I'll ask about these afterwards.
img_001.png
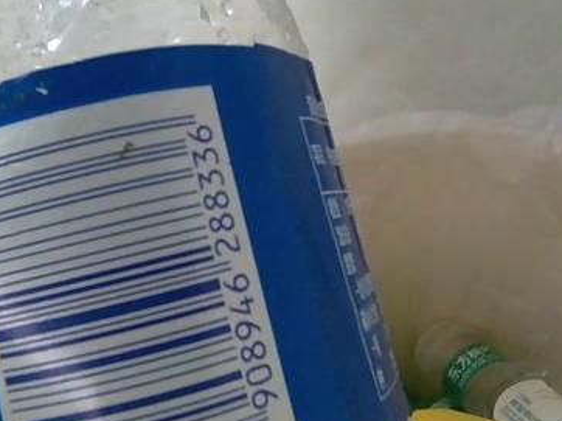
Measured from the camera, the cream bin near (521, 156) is 294 mm away.
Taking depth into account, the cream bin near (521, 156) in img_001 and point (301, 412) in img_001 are 260 mm apart.
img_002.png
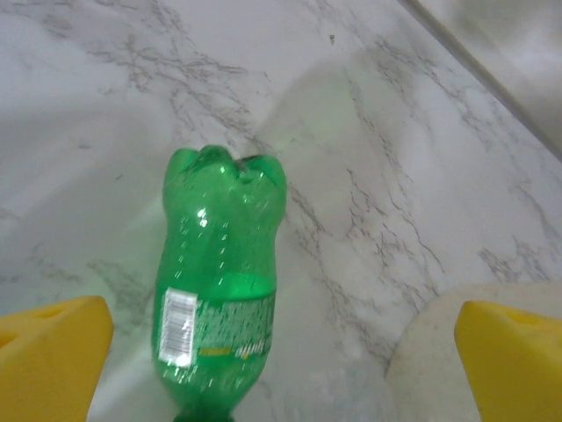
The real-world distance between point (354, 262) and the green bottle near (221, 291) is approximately 132 mm.
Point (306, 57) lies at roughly 269 mm from the camera.
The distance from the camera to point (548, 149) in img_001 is 287 mm.
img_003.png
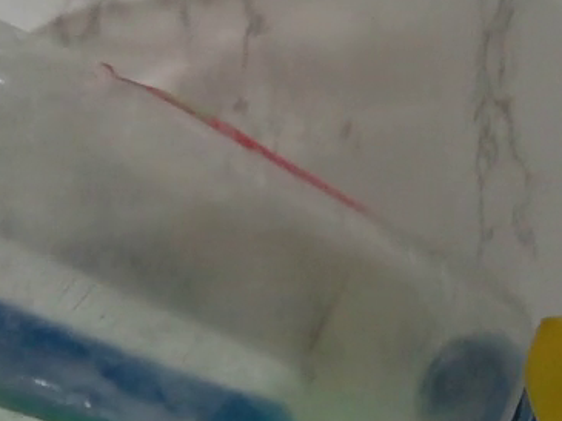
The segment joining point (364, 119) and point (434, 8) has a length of 36 mm.
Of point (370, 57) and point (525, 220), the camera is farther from point (525, 220).
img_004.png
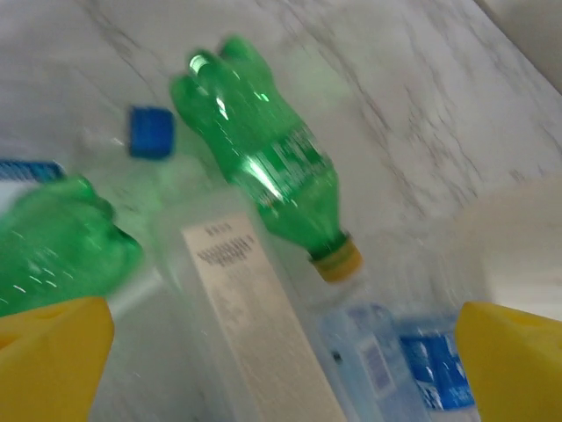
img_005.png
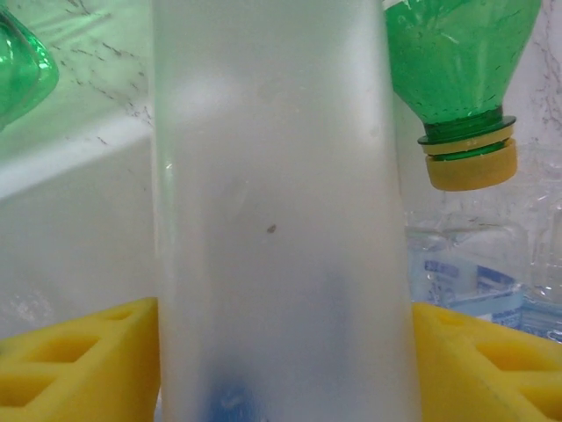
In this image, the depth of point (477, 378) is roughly 59 mm.
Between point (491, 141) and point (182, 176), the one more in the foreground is point (182, 176).
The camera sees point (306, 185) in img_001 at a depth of 69 mm.
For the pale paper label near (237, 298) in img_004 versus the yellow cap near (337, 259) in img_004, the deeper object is the yellow cap.
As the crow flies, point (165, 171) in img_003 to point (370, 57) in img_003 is 65 mm.
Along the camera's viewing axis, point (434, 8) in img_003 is 160 mm out.
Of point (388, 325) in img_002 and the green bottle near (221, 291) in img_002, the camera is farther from point (388, 325) in img_002.
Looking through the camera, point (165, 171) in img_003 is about 119 mm away.
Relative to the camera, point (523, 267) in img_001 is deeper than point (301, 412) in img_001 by 287 mm.
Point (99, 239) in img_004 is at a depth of 159 mm.
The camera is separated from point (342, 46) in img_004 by 306 mm.
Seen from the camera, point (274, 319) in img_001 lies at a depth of 62 mm.
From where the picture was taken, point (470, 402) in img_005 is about 61 mm away.
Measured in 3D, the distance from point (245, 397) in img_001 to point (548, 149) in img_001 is 263 mm.
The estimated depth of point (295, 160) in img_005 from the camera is 75 mm.
